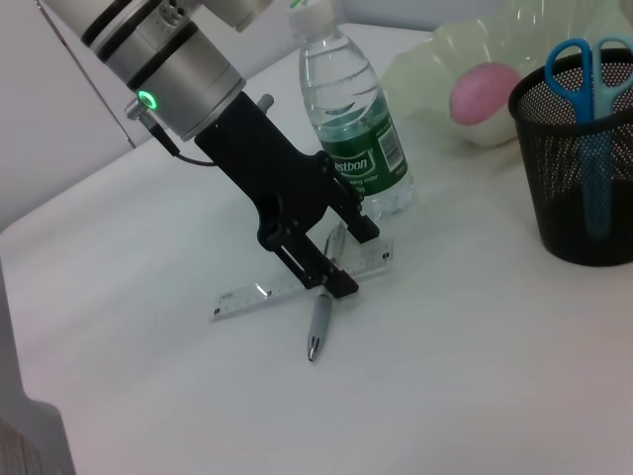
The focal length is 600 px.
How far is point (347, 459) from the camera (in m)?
0.33
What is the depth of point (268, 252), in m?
0.52
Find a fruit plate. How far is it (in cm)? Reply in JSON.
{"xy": [435, 59], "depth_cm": 60.4}
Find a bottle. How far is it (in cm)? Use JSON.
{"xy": [353, 121], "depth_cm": 43.9}
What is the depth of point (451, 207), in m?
0.47
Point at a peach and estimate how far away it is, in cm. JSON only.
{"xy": [485, 89], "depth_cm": 48.4}
